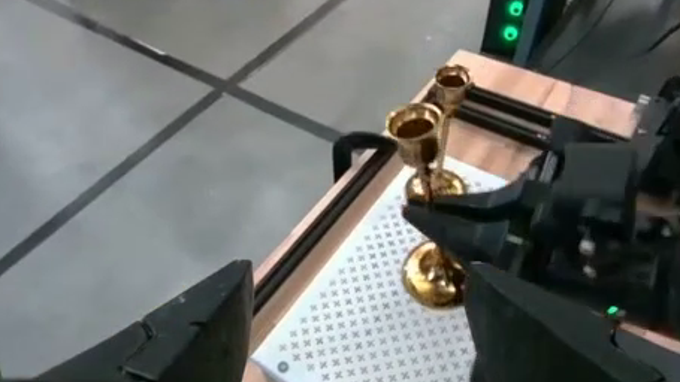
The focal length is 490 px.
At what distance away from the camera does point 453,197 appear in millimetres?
334

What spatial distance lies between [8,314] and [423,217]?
1.78m

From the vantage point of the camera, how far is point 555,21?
7.607ft

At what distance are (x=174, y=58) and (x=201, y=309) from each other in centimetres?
272.7

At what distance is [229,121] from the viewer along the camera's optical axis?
2.20 meters

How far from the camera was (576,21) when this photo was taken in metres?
2.48

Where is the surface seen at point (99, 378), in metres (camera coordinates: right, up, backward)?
(-0.030, -0.023, -0.058)

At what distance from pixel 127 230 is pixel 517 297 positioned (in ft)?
6.31

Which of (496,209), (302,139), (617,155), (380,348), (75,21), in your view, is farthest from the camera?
(75,21)

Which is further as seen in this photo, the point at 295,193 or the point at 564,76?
the point at 564,76

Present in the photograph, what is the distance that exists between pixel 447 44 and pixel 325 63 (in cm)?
63.1

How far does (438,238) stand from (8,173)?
2302 mm

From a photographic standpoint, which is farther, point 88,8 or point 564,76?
point 88,8

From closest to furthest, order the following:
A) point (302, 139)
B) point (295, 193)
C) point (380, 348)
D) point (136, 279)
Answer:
point (380, 348)
point (136, 279)
point (295, 193)
point (302, 139)

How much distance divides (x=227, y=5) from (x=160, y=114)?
100.4cm

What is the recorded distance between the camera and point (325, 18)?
2739 mm

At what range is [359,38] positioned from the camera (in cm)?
259.2

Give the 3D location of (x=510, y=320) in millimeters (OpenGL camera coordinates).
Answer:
(30, -23, -86)

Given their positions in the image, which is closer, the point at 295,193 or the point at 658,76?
the point at 295,193

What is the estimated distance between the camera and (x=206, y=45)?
2638 millimetres

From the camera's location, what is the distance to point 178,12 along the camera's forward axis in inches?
113.75

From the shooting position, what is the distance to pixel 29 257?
5.721 ft

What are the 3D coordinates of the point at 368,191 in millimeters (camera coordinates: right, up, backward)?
(43, -2, -746)
